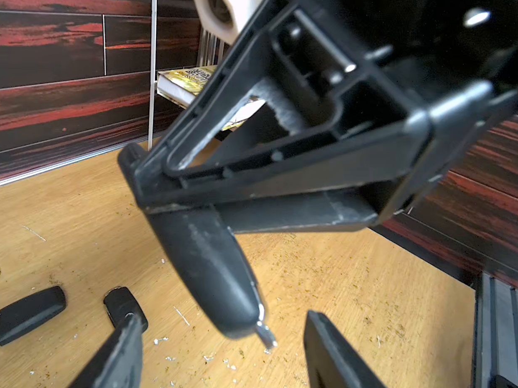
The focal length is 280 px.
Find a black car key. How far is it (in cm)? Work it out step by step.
Position in the image: (31, 311)
Endpoints: (17, 300), (32, 329)
Size in the image = sqrt((32 - 17)**2 + (329 - 300)**2) = 33 px
True size ~ 3.8 cm
Distance = focal length * true size / size in the image = 280 * 3.8 / 33 = 32.2 cm
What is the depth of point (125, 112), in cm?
69.5
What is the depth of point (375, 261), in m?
0.49
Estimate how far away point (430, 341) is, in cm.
38.9
